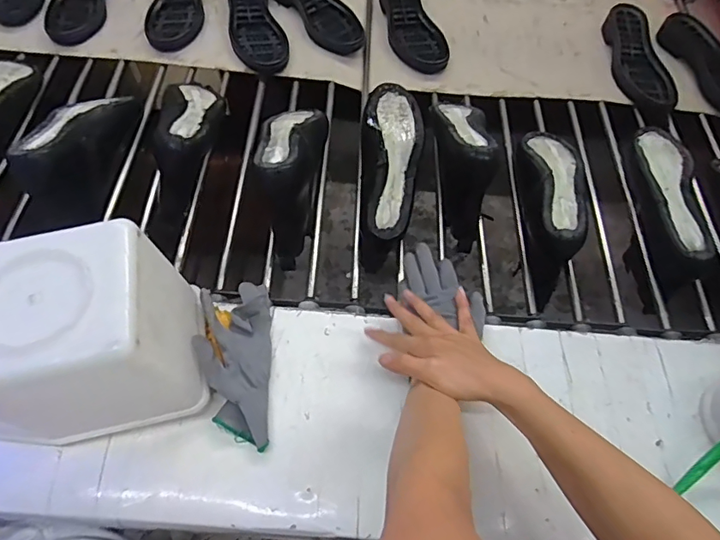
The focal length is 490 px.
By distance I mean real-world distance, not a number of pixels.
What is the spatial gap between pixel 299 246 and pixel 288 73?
35.4 centimetres

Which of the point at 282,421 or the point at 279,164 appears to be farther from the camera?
the point at 279,164

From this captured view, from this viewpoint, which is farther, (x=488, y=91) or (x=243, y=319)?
(x=488, y=91)

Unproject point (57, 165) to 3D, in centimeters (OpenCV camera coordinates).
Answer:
(-37.5, -12.9, 62.8)

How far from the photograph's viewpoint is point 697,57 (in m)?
0.863

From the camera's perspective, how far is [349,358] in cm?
53.9

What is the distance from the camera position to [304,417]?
51.4cm

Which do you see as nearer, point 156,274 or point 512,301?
point 156,274

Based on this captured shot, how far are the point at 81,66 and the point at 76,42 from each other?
48mm

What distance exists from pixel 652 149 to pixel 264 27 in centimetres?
67.1

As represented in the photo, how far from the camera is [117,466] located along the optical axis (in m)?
0.492

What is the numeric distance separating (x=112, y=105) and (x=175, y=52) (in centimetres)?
20.8

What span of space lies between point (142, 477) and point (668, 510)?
0.462m

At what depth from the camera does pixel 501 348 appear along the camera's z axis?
1.819 ft

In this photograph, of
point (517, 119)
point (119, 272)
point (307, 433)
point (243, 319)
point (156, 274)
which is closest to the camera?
point (119, 272)

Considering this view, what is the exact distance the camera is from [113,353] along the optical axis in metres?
0.370

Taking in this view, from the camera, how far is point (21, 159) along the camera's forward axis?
0.595 meters

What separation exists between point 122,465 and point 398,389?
11.19 inches

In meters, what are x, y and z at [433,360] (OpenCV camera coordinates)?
(0.069, 0.085, 0.451)

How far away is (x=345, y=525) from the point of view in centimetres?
46.7

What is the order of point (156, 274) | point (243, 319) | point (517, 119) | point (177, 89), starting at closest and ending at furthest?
point (156, 274), point (243, 319), point (177, 89), point (517, 119)

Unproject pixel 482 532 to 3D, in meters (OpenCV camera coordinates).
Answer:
(0.121, 0.260, 0.474)

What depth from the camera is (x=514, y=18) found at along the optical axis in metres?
0.934
